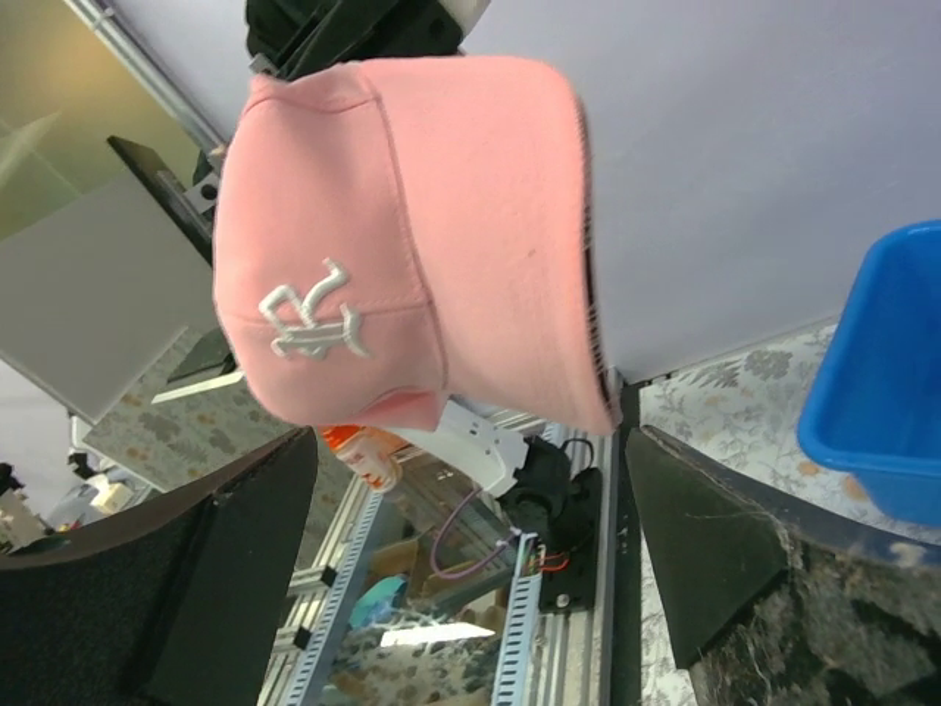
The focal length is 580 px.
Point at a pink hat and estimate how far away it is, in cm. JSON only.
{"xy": [403, 271], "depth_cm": 22.9}
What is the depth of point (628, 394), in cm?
87.5
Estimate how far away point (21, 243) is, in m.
1.84
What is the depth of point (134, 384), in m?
2.05
